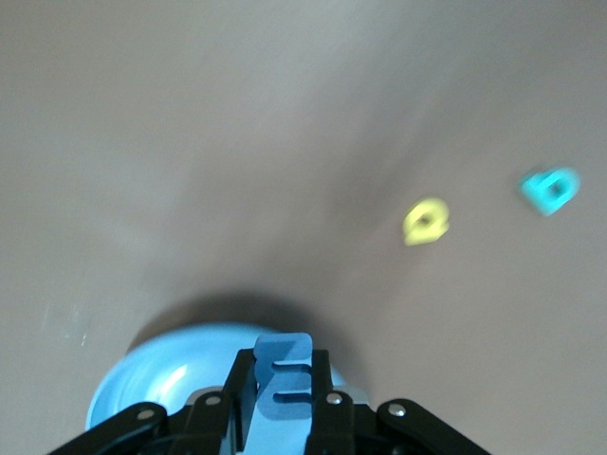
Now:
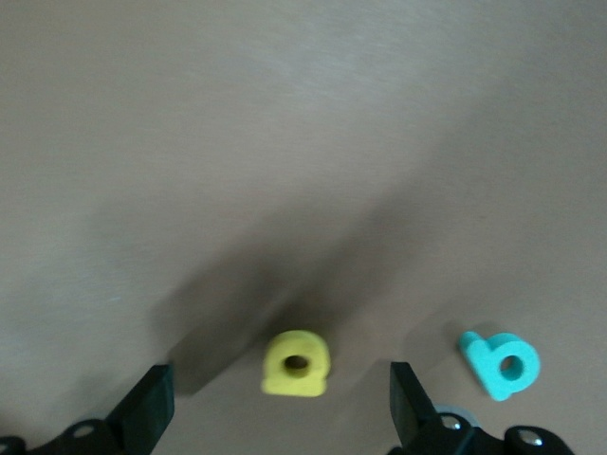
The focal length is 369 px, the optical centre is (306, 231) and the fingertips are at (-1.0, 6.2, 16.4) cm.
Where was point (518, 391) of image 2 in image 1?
[564, 203]
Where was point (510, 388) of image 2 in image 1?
[558, 202]
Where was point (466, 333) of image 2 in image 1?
[522, 177]
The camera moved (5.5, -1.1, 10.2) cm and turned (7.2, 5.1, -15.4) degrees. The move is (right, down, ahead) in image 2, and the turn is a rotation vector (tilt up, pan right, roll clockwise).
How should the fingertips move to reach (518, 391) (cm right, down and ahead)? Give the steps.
In image 1: (564, 203)
Lens distortion: small
Without the rotation = (564, 203) rotated by (-7.2, -5.1, 15.4) degrees = (513, 311)
Shift in y = 311 - 391 = -80 px
Pixels from centre = 311 - 231 = 80 px
Depth = (focal length * move down - pixels from centre * move ahead) / shift = (369 * (-1.1) - 80 * 10.2) / (-80) = (-405.9 - 816) / (-80) = -1221.9 / (-80) = 15.3 cm
Right of the camera = (x - centre x) * depth / focal length = (518 - 306) * 15.3 / 369 = 8.8 cm
Down from the camera = (y - centre y) * depth / focal length = (391 - 231) * 15.3 / 369 = 6.6 cm
Offset = (right, down, depth) - fingertips = (8.8, 6.6, 15.3) - (-1.0, 6.2, 16.4) = (9.8, 0.4, -1.1) cm
Between the fingers? no
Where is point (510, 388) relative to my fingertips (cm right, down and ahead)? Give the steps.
In image 1: (558, 202)
Lens distortion: small
Without the rotation = (558, 202) rotated by (-7.2, -5.1, 15.4) degrees = (507, 309)
Shift in y = 309 - 388 = -79 px
Pixels from centre = 309 - 231 = 78 px
Depth = (focal length * move down - pixels from centre * move ahead) / shift = (369 * (-1.1) - 78 * 10.2) / (-79) = (-405.9 - 795.6) / (-79) = -1201.5 / (-79) = 15.2 cm
Right of the camera = (x - centre x) * depth / focal length = (510 - 306) * 15.2 / 369 = 8.4 cm
Down from the camera = (y - centre y) * depth / focal length = (388 - 231) * 15.2 / 369 = 6.5 cm
Offset = (right, down, depth) - fingertips = (8.4, 6.5, 15.2) - (-1.0, 6.2, 16.4) = (9.4, 0.3, -1.2) cm
Between the fingers? no
